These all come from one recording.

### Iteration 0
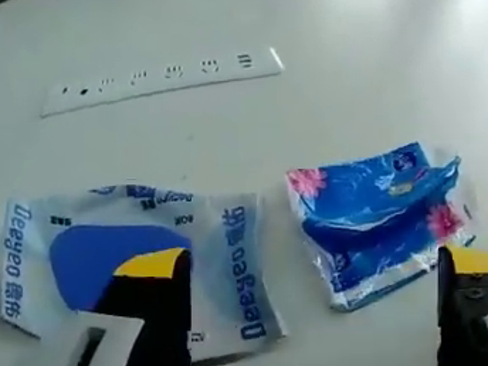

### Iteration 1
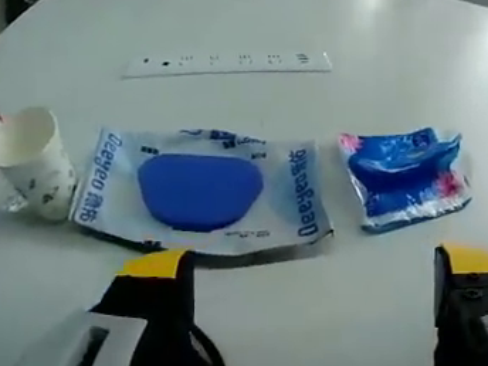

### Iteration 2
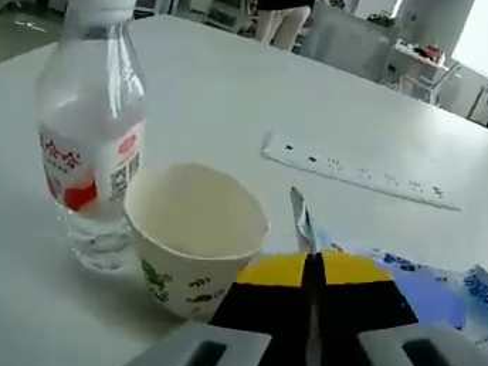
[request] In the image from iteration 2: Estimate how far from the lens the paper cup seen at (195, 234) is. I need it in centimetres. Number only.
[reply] 17.7
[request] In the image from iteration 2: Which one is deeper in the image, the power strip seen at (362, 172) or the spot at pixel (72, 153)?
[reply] power strip seen at (362, 172)
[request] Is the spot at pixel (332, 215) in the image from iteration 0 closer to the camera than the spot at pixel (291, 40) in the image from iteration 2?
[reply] yes
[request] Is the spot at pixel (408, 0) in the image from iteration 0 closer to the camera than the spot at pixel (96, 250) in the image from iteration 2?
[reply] no
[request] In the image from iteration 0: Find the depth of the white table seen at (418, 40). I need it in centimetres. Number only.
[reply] 36.7
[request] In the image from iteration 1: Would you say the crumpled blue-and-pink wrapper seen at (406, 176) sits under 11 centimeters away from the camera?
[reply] no
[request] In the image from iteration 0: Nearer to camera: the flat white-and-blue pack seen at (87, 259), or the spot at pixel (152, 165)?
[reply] flat white-and-blue pack seen at (87, 259)
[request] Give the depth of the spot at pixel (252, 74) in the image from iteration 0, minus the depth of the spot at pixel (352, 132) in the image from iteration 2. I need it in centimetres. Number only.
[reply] -15.9
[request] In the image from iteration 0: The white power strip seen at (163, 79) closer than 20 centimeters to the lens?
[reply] no
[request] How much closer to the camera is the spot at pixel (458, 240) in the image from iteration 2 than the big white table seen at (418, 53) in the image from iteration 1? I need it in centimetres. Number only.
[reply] 14.7
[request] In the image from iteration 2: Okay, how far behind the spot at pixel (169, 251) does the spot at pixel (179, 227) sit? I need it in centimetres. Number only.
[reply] 4.8
